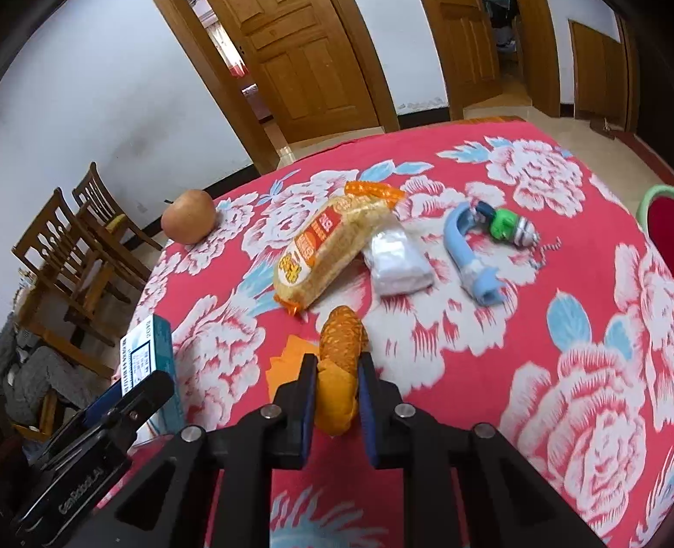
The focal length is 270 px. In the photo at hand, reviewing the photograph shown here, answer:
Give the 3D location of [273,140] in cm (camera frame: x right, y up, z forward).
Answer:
(-55.2, 119.5, 209.4)

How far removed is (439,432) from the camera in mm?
62

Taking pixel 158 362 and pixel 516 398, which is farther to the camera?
pixel 158 362

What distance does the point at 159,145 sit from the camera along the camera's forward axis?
1.396m

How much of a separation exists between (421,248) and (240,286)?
0.145 m

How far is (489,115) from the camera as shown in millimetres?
1374

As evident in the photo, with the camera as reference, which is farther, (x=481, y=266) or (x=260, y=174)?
(x=260, y=174)

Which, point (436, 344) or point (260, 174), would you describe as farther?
point (260, 174)

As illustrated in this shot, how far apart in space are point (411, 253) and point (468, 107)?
6.849 ft

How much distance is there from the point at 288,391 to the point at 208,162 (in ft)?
6.331

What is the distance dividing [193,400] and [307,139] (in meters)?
2.116

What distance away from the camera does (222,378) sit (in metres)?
0.161

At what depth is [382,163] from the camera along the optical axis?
0.851 ft

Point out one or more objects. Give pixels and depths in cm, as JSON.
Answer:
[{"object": "orange peel", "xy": [339, 339], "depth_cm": 11.8}]

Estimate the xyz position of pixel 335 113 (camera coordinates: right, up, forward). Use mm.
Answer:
(-5, 1159, 1663)

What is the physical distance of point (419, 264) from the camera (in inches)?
5.52

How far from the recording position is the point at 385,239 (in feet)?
0.492

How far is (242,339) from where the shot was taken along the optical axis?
0.579ft
